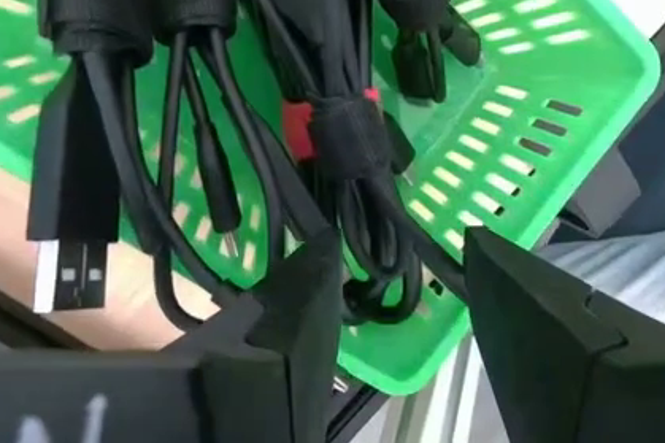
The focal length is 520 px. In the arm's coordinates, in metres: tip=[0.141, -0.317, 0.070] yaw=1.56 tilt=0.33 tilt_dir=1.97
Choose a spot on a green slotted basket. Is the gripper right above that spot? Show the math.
Green slotted basket: at (546, 50)
Spot straight below the gripper: (381, 228)
Gap right in the image ≈ 0.063 m
Gap up in the image ≈ 0.043 m
Image right, in the arm's axes = (cos(yaw), sin(yaw)) = (cos(1.56), sin(1.56)) = (0.011, 1.000)
Image up, in the arm's axes = (-sin(yaw), cos(yaw)) = (-1.000, 0.011)
Move = gap right × image right + gap up × image up = 0.063 × (0.011, 1.000) + 0.043 × (-1.000, 0.011) = (-0.042, 0.063) m
New position = tip + move = (0.141, -0.317) + (-0.042, 0.063) = (0.099, -0.254) m
Length of the move = √((-0.042)² + 0.063²) = 0.076 m
Lined up (within 0.02 m)? 0.076 ≥ 0.02, so no
